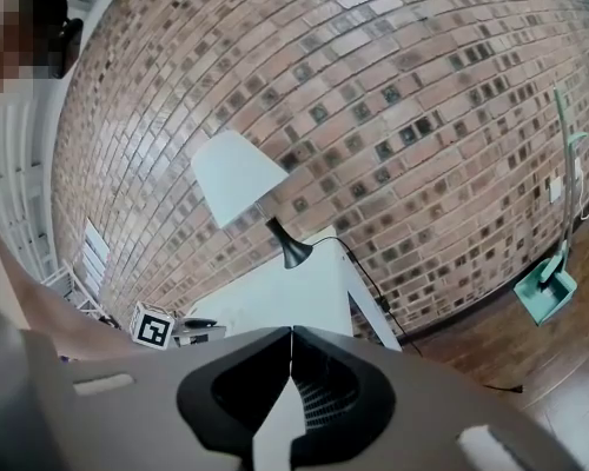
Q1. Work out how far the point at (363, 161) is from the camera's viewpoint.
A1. 458 millimeters

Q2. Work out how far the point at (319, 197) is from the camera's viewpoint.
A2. 521 millimeters

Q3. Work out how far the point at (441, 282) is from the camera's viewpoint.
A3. 564 millimeters

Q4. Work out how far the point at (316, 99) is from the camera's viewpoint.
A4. 408 millimeters

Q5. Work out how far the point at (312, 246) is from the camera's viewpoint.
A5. 492 millimeters

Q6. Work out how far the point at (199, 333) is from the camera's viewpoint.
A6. 310 millimeters

